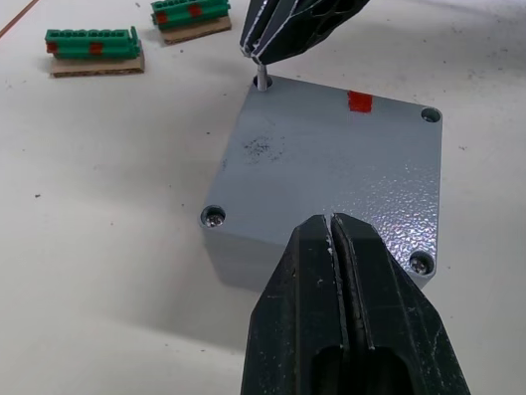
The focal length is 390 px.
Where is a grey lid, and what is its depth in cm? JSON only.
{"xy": [330, 166], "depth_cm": 13.5}
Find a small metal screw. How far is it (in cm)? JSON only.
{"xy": [262, 79], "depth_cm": 14.7}
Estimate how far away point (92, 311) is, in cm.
16.1
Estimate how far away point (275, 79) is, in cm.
15.1
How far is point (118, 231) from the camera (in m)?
0.179
